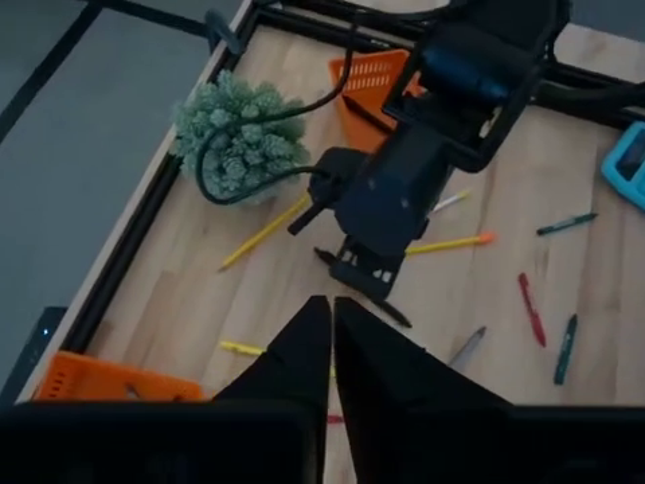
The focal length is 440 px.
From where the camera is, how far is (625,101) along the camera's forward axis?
613mm

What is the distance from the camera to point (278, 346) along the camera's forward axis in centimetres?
7.8

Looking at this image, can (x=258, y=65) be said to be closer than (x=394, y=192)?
No

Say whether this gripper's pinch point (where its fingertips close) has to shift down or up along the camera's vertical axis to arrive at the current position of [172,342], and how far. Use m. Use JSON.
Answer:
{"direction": "down", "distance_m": 0.091}

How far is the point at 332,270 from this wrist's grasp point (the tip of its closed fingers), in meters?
0.270

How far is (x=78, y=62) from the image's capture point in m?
1.612

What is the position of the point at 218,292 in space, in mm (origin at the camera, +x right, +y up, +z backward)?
(-122, -59, -501)

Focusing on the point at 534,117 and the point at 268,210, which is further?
the point at 534,117

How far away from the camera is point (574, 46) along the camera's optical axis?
0.705 m

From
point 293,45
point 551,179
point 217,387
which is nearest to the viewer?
point 217,387

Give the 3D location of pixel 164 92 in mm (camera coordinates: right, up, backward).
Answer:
(-593, 561, -1598)

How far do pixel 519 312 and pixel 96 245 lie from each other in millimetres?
1239

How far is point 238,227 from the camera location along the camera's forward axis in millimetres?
534

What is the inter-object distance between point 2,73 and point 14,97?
0.436ft

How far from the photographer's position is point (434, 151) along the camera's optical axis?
0.292 metres

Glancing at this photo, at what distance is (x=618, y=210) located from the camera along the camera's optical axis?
59.8 centimetres

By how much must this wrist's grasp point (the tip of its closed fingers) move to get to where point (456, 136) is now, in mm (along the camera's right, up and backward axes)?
(85, 91, -188)

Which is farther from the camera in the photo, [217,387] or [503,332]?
[503,332]

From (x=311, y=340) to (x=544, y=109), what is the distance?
0.695 m

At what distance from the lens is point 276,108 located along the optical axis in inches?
17.68

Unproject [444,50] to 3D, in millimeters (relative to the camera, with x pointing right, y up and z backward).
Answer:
(78, 124, -286)

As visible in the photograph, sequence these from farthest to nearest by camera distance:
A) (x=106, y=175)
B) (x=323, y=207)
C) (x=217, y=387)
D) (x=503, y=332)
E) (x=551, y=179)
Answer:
(x=106, y=175) → (x=551, y=179) → (x=503, y=332) → (x=217, y=387) → (x=323, y=207)

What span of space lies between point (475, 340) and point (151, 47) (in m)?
1.701

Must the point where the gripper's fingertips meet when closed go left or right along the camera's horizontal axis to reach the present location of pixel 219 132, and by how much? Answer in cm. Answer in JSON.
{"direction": "left", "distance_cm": 10.8}

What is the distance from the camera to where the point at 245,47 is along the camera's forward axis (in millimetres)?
636

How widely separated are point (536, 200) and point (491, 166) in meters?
0.075

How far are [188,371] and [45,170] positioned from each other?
1299 millimetres
